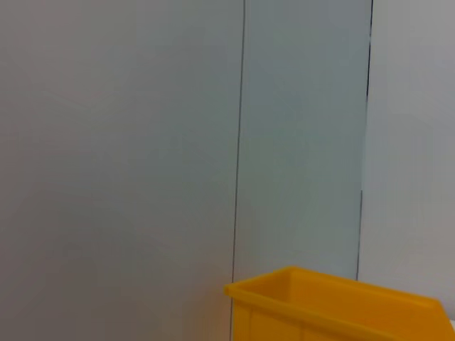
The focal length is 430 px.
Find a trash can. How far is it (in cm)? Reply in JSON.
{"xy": [334, 309], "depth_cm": 53.5}
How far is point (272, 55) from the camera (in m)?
0.613
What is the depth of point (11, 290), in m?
0.352
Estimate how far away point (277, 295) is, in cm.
55.3
